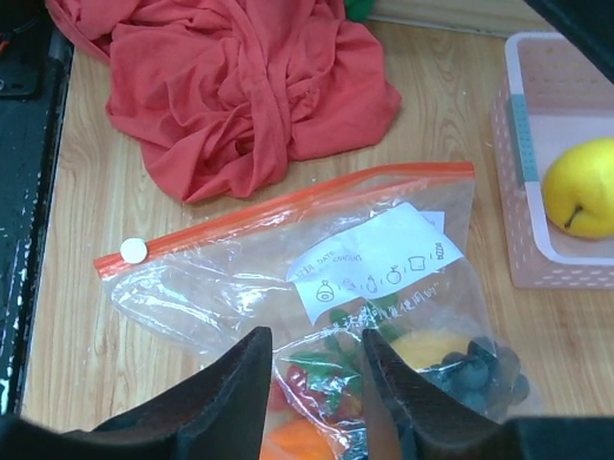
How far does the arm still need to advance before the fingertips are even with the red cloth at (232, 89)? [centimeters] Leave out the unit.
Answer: 31.1
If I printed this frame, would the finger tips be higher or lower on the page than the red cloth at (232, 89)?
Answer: Lower.
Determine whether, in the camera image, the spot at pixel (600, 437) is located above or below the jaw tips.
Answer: Below.
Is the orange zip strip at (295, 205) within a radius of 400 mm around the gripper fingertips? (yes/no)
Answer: Yes.
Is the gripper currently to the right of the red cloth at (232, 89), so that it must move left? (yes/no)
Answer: Yes.
